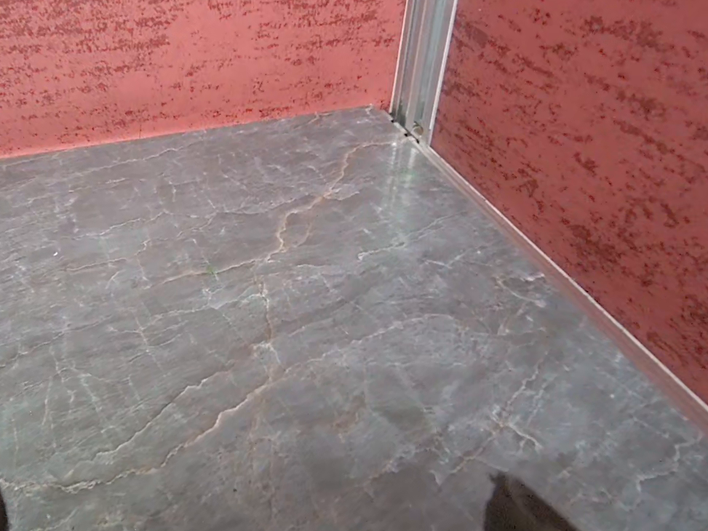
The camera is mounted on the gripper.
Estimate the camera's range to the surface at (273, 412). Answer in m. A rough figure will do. 0.23m
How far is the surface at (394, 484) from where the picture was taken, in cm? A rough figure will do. 22cm
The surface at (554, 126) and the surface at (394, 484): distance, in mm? 280mm
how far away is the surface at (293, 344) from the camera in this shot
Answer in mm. 265mm
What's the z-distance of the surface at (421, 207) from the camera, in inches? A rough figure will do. 15in
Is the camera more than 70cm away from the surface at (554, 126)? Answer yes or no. No
